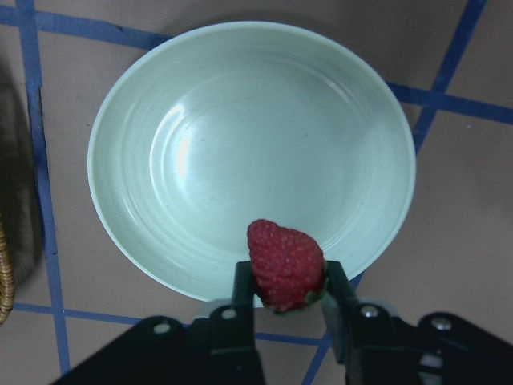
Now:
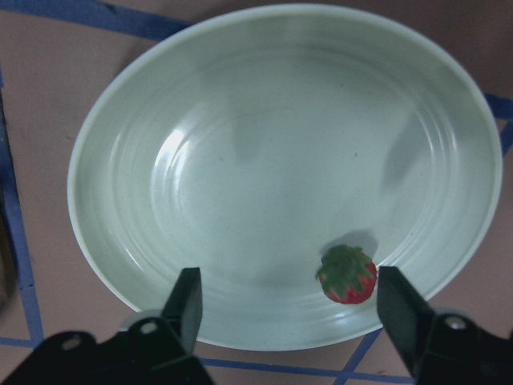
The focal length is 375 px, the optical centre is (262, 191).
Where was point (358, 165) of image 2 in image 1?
[310, 144]
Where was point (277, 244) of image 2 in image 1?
[252, 213]
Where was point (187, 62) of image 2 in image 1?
[173, 63]
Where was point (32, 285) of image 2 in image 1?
[55, 253]
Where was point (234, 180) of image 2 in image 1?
[214, 157]
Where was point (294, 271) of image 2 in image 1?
hidden
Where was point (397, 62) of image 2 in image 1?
[325, 60]
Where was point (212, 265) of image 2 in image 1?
[200, 233]
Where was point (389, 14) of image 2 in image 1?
[320, 27]
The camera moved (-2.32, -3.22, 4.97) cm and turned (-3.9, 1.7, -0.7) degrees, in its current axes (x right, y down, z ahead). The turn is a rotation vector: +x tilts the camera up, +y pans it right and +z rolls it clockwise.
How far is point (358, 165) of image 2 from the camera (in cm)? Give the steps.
Same point in image 1: (310, 144)
Lens distortion: small
With the camera's turn undone = (310, 144) rotated by (3.9, -1.7, 0.7) degrees = (300, 119)
Parallax in x = 300 - 358 = -58 px
Pixels from centre = 300 - 262 = 38 px
Depth = (focal length * move right - pixels from centre * move ahead) / parallax = (375 * (-2.32) - 38 * 4.97) / (-58) = (-870 - 188.86) / (-58) = -1058.86 / (-58) = 18.3 cm
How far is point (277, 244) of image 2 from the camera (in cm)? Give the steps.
Same point in image 1: (252, 213)
Lens distortion: small
With the camera's turn undone = (252, 213) rotated by (3.9, -1.7, 0.7) degrees = (241, 187)
Parallax in y = 187 - 244 = -57 px
Pixels from centre = 187 - 191 = -4 px
Depth = (focal length * move down - pixels from centre * move ahead) / parallax = (375 * (-3.22) - (-4) * 4.97) / (-57) = (-1207.5 - (-19.88)) / (-57) = -1187.62 / (-57) = 20.8 cm
